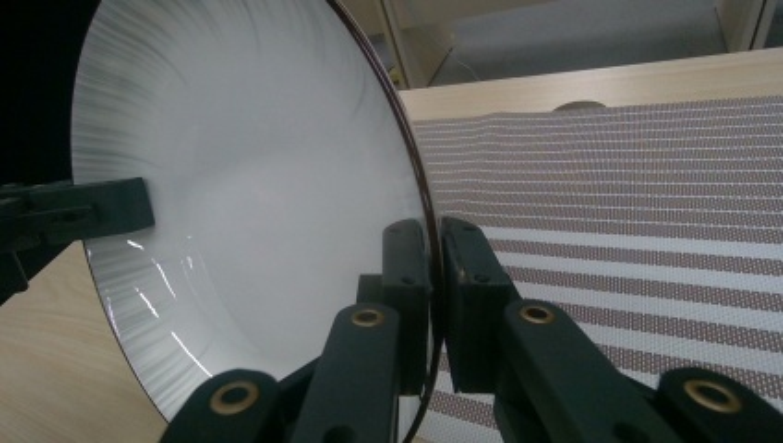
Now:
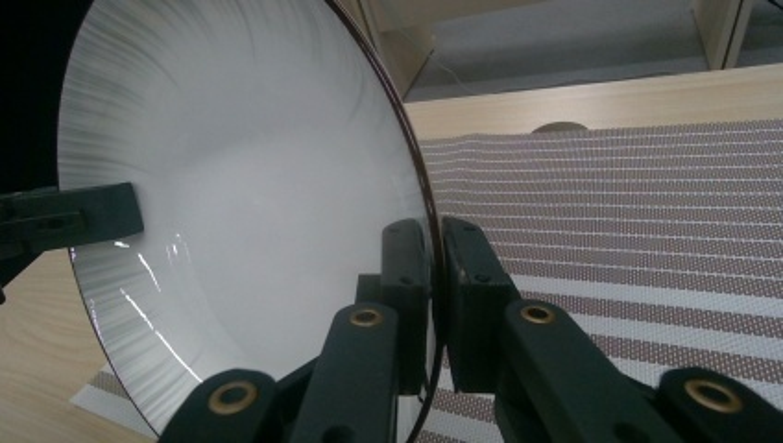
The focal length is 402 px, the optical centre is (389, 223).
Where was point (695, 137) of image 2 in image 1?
[707, 112]
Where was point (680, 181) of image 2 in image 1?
[691, 150]
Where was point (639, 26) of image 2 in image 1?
[661, 25]
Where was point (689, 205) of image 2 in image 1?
[699, 170]
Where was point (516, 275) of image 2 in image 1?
[537, 231]
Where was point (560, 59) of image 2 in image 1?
[579, 58]
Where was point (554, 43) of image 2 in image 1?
[574, 41]
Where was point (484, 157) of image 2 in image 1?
[508, 132]
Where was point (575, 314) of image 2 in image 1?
[591, 261]
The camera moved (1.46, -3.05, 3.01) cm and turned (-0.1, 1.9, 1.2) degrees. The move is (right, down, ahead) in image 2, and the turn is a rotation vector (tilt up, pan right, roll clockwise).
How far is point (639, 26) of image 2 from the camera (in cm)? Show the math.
Same point in image 1: (661, 25)
Lens distortion: small
Corrected for the turn = (661, 25) rotated by (0.1, -1.9, -1.2) degrees = (638, 23)
Disparity in y = 23 - 26 = -3 px, too small to triangulate
Estimated depth ≈ 173.6 cm
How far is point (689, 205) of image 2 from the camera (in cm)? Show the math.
Same point in image 1: (699, 170)
Lens distortion: small
Corrected for the turn = (699, 170) rotated by (0.1, -1.9, -1.2) degrees = (677, 164)
Disparity in y = 164 - 205 = -41 px
Pixels from centre = 164 - 223 = -59 px
Depth = (focal length * move down - pixels from centre * move ahead) / disparity = (402 * (-3.05) - (-59) * 3.01) / (-41) = (-1226.1 - (-177.59)) / (-41) = -1048.51 / (-41) = 25.6 cm
